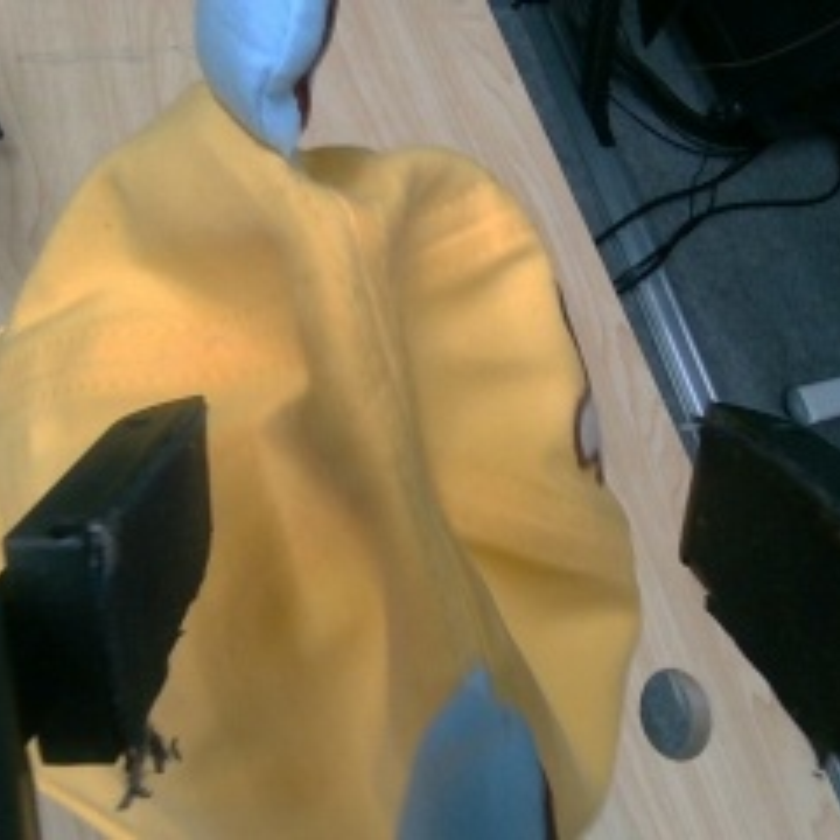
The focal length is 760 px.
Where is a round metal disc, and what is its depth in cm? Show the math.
Position in the image: (677, 715)
Opposite edges: (677, 670), (677, 761)
Size in pixels = 761 - 670 = 91 px
Real size: about 5.0 cm
Distance from the camera = focal length * real size / size in pixels = 760 * 5.0 / 91 = 41.8 cm
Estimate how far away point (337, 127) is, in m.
0.495
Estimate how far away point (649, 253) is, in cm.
139.3
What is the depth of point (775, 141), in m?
1.618
